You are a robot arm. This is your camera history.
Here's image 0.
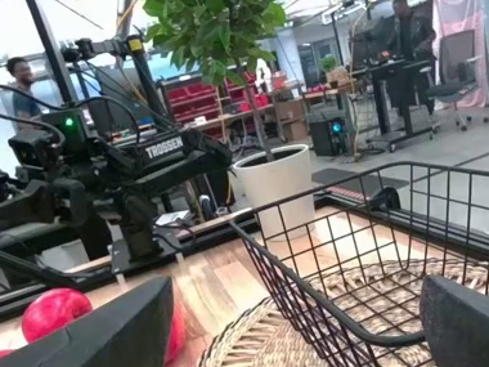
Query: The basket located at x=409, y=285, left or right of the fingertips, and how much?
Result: 15.4 cm to the right
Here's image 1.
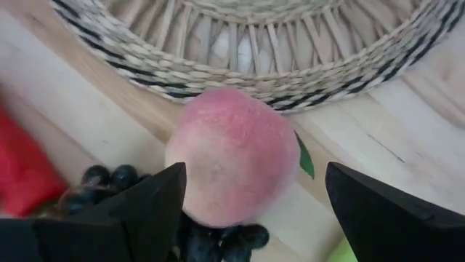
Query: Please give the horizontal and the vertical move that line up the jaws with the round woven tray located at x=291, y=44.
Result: 3.0 cm to the right; 5.5 cm up
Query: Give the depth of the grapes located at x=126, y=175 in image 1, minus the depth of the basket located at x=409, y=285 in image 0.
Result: -29.3 cm
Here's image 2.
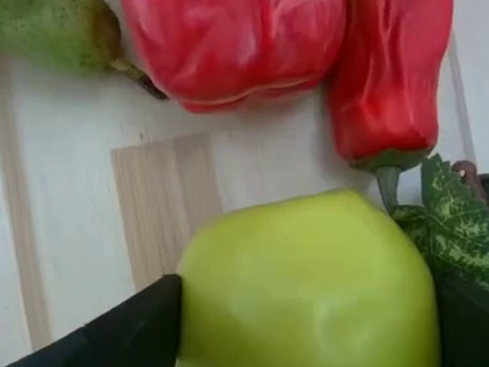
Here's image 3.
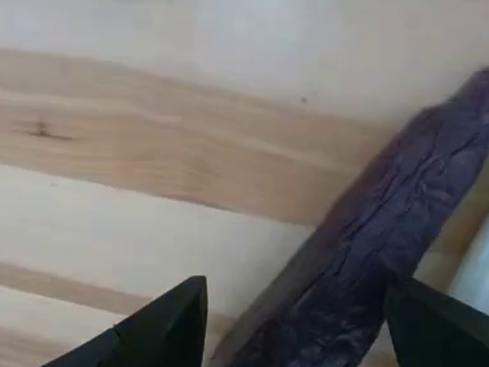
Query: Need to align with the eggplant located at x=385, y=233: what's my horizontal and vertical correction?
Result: 2.1 cm to the right; 1.6 cm up
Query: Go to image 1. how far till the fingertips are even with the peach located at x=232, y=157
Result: ~1.6 cm
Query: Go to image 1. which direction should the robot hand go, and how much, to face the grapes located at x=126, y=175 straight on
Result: 8.4 cm to the left; 2.8 cm down
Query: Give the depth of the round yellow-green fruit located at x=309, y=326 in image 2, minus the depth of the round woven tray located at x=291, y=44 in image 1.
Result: -8.5 cm
